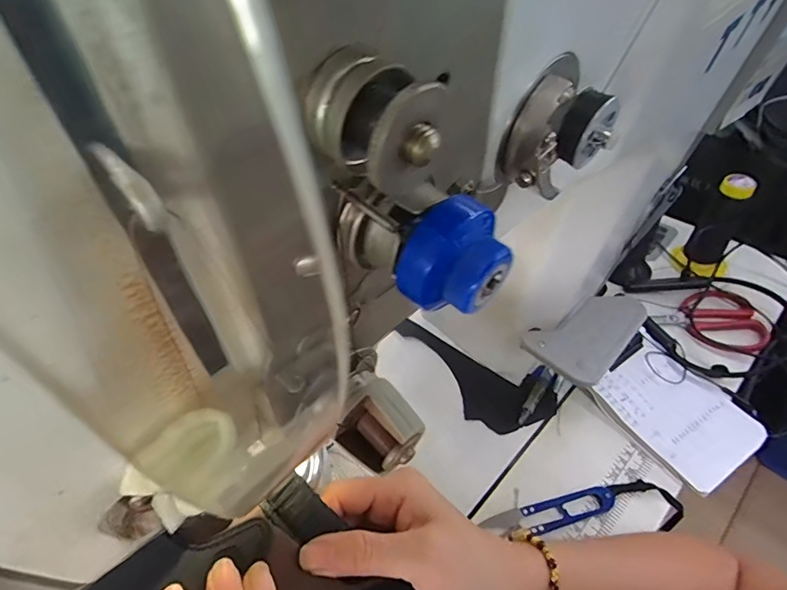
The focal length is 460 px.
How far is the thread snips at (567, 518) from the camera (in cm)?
39.0
